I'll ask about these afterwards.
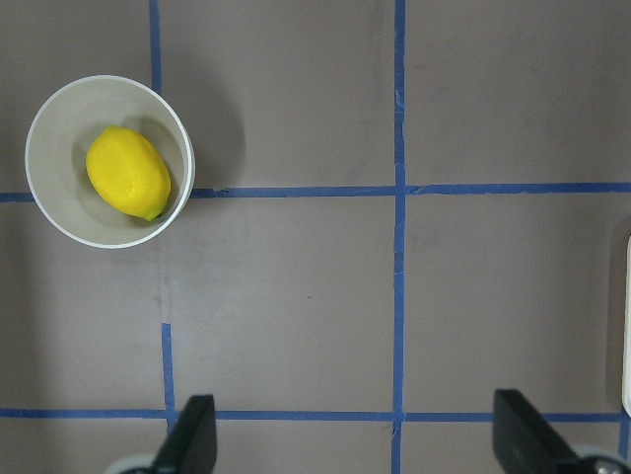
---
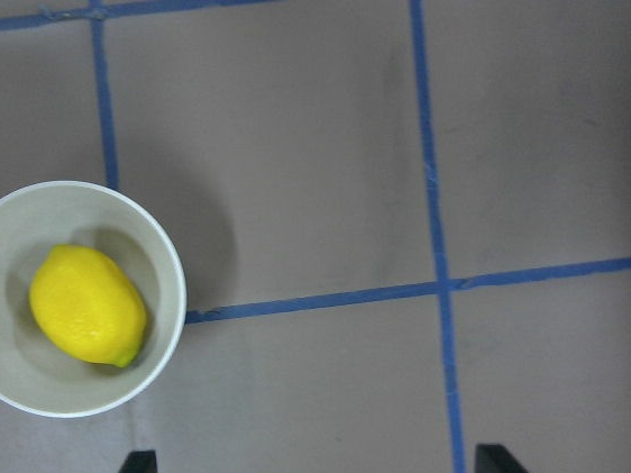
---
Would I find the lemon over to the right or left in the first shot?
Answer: Left
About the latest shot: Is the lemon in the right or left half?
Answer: Left
